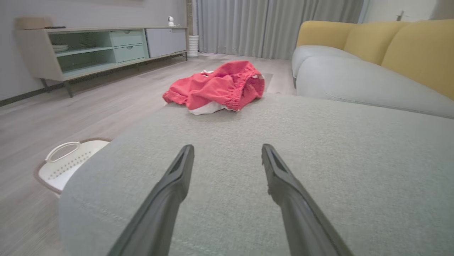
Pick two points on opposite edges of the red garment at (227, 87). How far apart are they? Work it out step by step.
Physical size: about 21.6 cm
Edges: (181, 104), (262, 76)
Apparent size = sqrt((262 - 181)^2 + (104 - 76)^2) = 86 px
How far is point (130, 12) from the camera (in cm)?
205.8
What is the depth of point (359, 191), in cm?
20.8
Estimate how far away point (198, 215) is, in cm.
19.5
